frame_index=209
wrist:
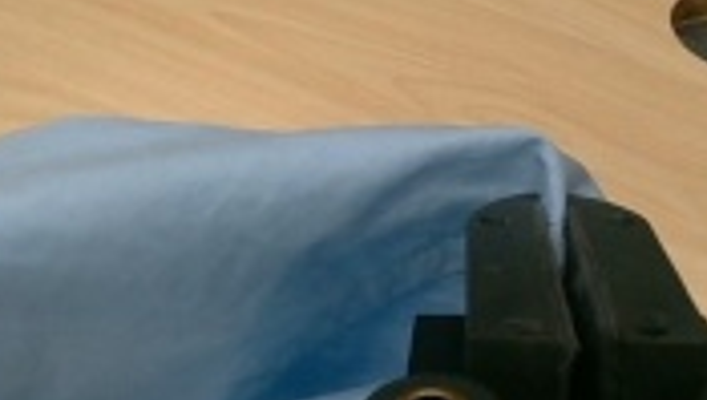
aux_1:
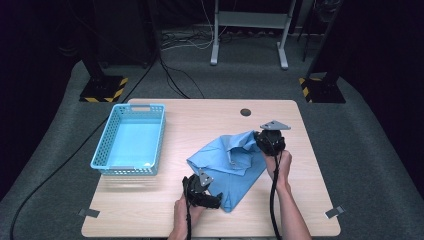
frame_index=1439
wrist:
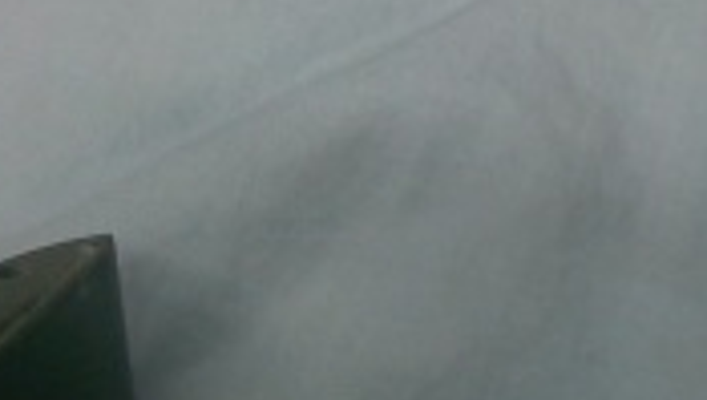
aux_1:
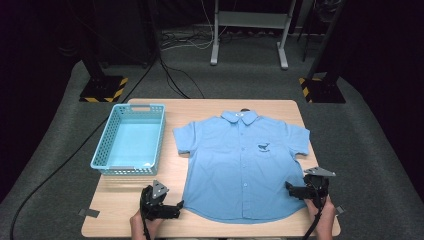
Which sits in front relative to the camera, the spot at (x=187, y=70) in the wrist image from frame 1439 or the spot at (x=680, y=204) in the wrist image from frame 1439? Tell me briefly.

The spot at (x=680, y=204) in the wrist image from frame 1439 is closer.

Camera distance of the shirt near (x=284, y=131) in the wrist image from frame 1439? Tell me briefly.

Approximately 108 millimetres.

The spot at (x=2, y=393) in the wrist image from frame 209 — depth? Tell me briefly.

Approximately 179 millimetres.

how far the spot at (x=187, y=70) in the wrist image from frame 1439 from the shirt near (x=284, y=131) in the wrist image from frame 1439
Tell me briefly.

Just about 21 millimetres.

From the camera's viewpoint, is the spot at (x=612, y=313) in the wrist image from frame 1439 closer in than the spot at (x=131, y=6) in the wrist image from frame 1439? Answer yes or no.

yes

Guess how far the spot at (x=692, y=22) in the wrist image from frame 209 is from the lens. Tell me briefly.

The spot at (x=692, y=22) in the wrist image from frame 209 sits about 326 millimetres away.

